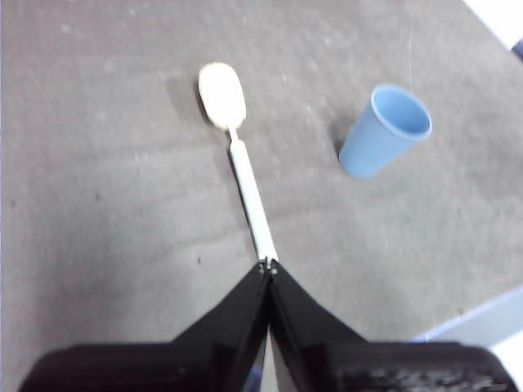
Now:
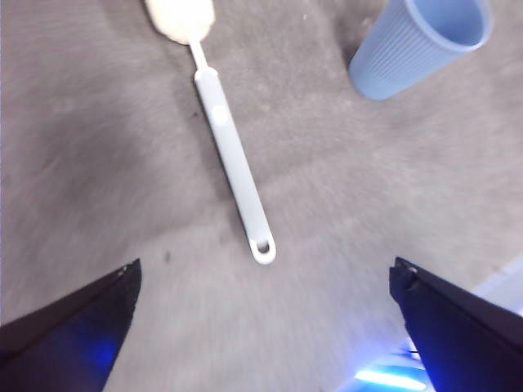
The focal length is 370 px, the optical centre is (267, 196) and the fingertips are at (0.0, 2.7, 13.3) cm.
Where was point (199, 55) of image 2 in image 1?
[234, 134]
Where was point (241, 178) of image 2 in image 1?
[256, 214]
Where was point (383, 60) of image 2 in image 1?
[361, 147]
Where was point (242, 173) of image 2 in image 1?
[257, 211]
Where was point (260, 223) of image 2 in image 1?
[268, 245]
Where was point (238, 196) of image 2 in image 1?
[253, 225]
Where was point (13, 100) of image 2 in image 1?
[108, 151]
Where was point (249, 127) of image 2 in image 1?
[264, 185]
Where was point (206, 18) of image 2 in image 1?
[241, 114]
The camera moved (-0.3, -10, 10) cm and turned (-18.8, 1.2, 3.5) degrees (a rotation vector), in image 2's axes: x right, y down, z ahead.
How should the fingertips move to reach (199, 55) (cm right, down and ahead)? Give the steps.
Same point in image 1: (234, 134)
Lens distortion: small
Without the rotation = (234, 134) rotated by (18.8, -1.2, -3.5) degrees = (213, -1)
Disparity in y = -1 − 55 = -56 px
Pixels from centre = -1 − 196 = -197 px
Depth = (focal length × move down − pixels from centre × move ahead) / disparity = (370 × (-10) − (-197) × 10) / (-56) = (-3700 − (-1970)) / (-56) = -1730 / (-56) = 30.9 cm
Right of the camera = (x − centre x) × depth / focal length = (199 − 267) × 30.9 / 370 = -5.7 cm
Down from the camera = (y − centre y) × depth / focal length = (55 − 196) × 30.9 / 370 = -11.8 cm
From the fingertips = (right, down, depth) − fingertips = (-5.7, -11.8, 30.9) − (0.0, 2.7, 13.3) = (-5.7, -14.5, 17.6) cm
Would closing now pinch that exact spot? no
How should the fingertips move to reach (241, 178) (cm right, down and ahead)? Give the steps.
Same point in image 1: (256, 214)
Lens distortion: small
Without the rotation = (256, 214) rotated by (18.8, -1.2, -3.5) degrees = (245, 91)
Disparity in y = 91 − 178 = -87 px
Pixels from centre = 91 − 196 = -105 px
Depth = (focal length × move down − pixels from centre × move ahead) / disparity = (370 × (-10) − (-105) × 10) / (-87) = (-3700 − (-1050)) / (-87) = -2650 / (-87) = 30.5 cm
Right of the camera = (x − centre x) × depth / focal length = (241 − 267) × 30.5 / 370 = -2.1 cm
Down from the camera = (y − centre y) × depth / focal length = (178 − 196) × 30.5 / 370 = -1.5 cm
From the fingertips = (right, down, depth) − fingertips = (-2.1, -1.5, 30.5) − (0.0, 2.7, 13.3) = (-2.1, -4.2, 17.2) cm
Would closing now pinch that exact spot? no
